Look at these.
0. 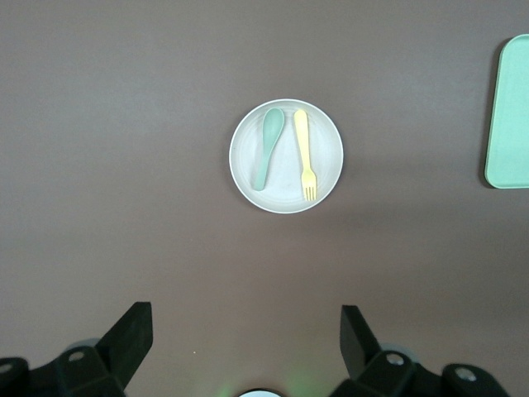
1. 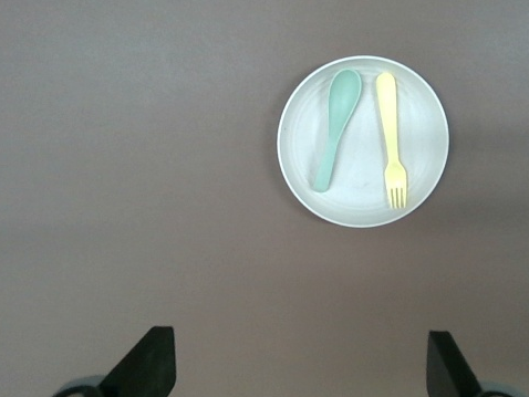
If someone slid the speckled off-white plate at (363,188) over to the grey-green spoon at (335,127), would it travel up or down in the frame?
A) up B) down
A) up
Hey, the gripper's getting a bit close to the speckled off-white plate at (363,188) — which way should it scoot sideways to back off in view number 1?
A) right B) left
B) left
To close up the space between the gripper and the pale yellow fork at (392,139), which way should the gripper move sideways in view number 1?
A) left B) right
B) right
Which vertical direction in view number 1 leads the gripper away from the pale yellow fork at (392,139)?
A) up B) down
B) down
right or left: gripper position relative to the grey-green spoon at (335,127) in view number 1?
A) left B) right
A) left
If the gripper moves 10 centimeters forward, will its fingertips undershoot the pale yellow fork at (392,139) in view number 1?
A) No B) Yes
B) Yes
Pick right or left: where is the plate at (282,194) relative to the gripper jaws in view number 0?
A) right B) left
A) right
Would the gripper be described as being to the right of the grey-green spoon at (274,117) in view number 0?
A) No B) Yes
A) No
